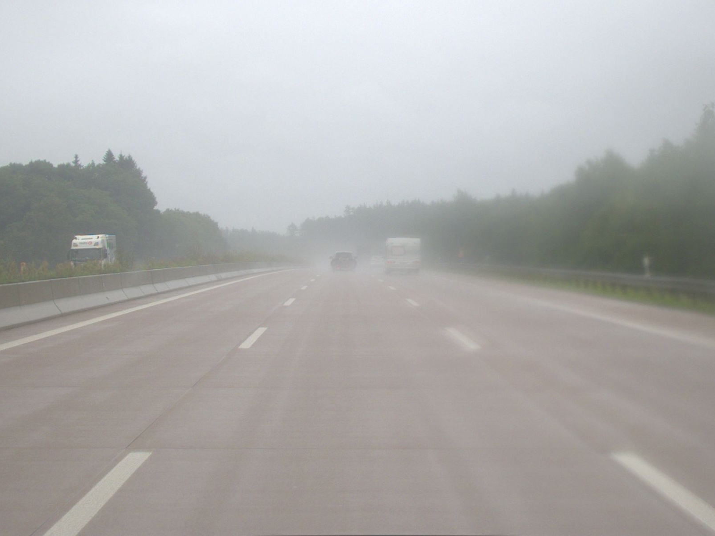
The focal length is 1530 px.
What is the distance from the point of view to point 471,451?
11540 mm

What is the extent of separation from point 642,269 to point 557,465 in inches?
1460

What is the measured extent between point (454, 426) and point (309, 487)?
11.8ft

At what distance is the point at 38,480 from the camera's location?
32.7ft

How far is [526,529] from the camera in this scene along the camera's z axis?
8.28 meters

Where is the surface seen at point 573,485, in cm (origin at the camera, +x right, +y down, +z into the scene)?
(142, 142, 1006)

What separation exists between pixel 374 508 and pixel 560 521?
1071 mm

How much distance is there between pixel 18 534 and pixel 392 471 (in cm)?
323

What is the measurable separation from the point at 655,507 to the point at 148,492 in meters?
3.03

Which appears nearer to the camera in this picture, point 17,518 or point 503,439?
point 17,518

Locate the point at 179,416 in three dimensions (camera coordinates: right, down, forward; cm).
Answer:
(-159, 133, 1376)

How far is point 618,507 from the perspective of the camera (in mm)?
9105

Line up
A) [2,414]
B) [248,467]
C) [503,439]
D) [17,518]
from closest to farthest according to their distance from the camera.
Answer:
1. [17,518]
2. [248,467]
3. [503,439]
4. [2,414]

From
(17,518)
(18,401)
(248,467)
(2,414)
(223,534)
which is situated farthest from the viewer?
(18,401)

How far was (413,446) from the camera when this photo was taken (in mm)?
11565

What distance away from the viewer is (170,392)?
52.6 ft

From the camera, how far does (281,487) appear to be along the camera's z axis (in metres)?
9.76

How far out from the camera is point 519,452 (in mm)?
11415

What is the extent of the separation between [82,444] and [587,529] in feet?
15.6

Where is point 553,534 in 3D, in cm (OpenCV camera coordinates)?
(106, 143, 827)

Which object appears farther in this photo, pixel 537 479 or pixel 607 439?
pixel 607 439

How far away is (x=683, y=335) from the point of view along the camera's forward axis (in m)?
27.0

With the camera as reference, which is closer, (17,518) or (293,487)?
(17,518)
